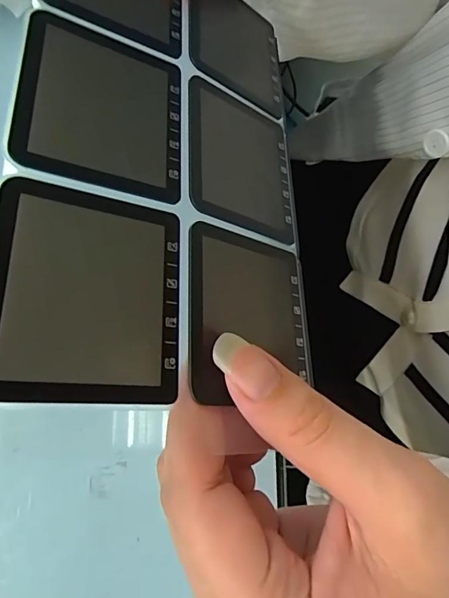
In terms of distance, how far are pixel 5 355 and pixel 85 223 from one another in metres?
0.040

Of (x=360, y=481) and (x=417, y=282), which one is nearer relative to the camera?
(x=360, y=481)

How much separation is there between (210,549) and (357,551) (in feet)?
0.129

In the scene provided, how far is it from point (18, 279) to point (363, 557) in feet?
0.368

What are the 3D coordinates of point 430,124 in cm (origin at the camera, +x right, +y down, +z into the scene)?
(12.7, -10.8, 26.0)

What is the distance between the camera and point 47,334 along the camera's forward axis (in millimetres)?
102

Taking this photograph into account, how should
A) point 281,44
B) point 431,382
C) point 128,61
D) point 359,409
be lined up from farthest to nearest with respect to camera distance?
point 359,409 > point 431,382 > point 281,44 > point 128,61

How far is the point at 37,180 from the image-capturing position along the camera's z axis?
10.7 cm

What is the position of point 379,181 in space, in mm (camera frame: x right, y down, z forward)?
(127, -98, 350)

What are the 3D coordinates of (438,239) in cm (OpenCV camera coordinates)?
(15.1, -4.3, 30.4)

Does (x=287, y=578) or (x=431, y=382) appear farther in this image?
(x=431, y=382)

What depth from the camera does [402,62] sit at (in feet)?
0.914

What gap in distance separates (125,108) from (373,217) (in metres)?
0.260

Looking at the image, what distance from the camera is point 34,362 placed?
0.321 feet

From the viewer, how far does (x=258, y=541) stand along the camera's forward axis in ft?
0.355

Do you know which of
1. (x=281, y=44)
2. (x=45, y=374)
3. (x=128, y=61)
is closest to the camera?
(x=45, y=374)

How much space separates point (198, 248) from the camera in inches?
5.14

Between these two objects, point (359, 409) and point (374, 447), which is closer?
point (374, 447)

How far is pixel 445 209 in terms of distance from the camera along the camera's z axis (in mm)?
303

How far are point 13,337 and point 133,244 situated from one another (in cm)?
4.0

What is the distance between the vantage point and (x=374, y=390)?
346 mm

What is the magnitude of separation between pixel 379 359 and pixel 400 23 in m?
0.226

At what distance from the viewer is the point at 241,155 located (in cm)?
15.8
